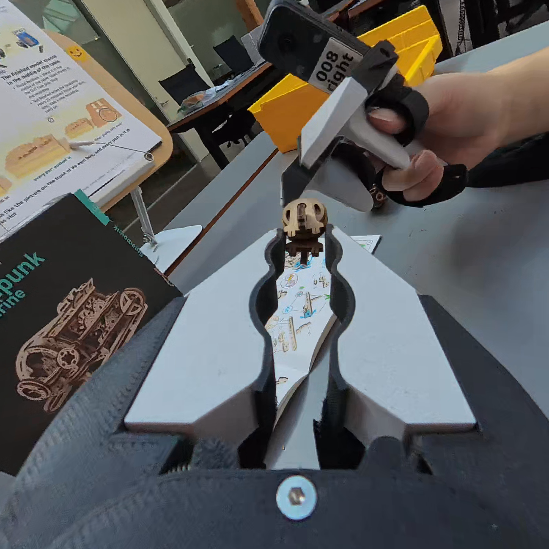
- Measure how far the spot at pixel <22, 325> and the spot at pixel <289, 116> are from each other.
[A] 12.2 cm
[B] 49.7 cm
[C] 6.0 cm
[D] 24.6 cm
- [B] 49.7 cm
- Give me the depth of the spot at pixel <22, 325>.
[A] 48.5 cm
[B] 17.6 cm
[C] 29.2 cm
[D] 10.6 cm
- [C] 29.2 cm
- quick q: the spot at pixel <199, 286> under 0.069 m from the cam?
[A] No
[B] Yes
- [A] No
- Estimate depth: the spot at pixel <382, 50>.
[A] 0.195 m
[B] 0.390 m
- [A] 0.195 m
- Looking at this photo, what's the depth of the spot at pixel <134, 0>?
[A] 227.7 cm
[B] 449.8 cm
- [B] 449.8 cm
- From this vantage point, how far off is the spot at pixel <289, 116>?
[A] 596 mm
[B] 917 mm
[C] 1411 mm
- [A] 596 mm
